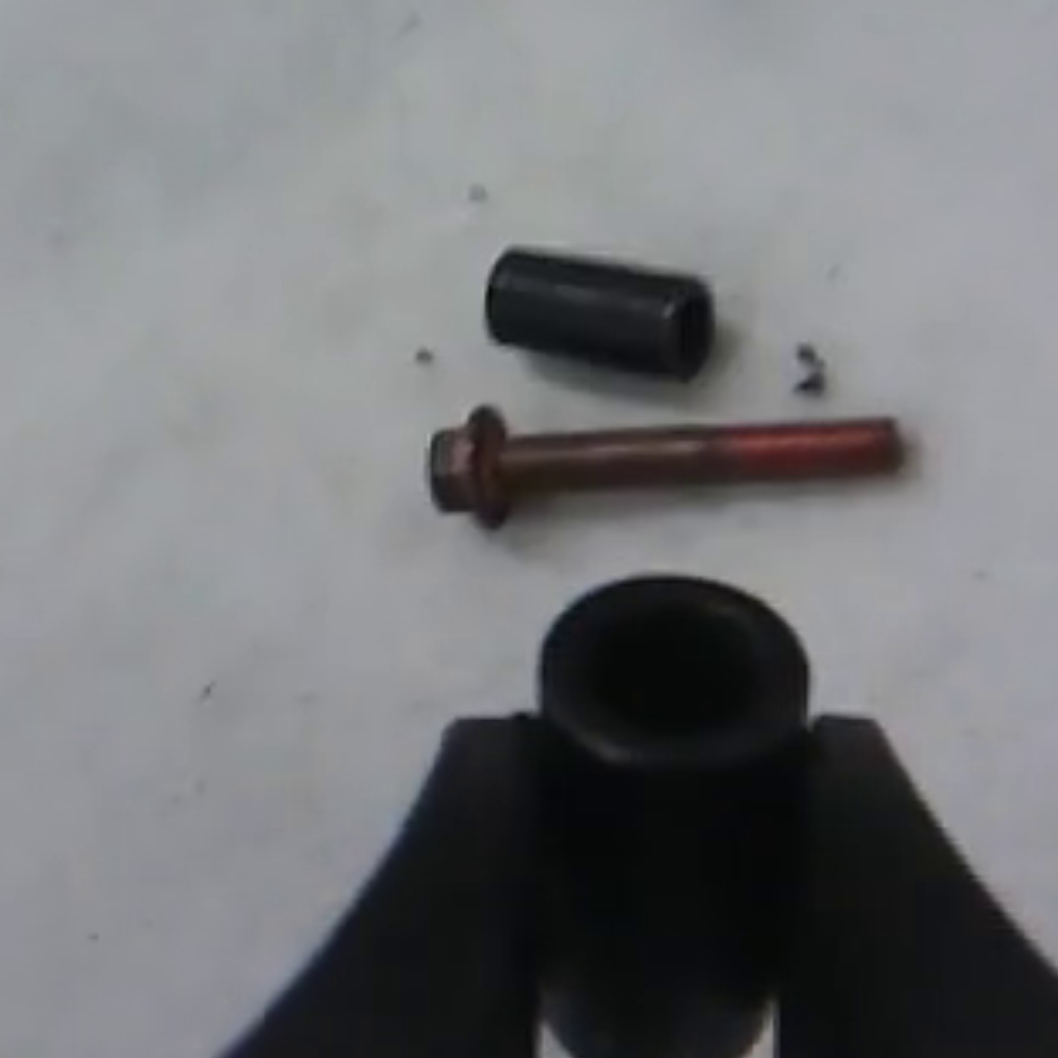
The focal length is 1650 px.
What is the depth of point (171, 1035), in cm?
26.3
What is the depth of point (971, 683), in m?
0.24
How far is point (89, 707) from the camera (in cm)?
28.7
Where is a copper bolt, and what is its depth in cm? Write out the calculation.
Position in the image: (483, 466)
Edge pixels: (428, 467), (896, 467)
Span in the image = 896 − 428 = 468 px
True span ≈ 7.4 cm
Distance from the camera = focal length × true span ÷ span in the image = 1650 × 7.4 ÷ 468 = 26.1 cm
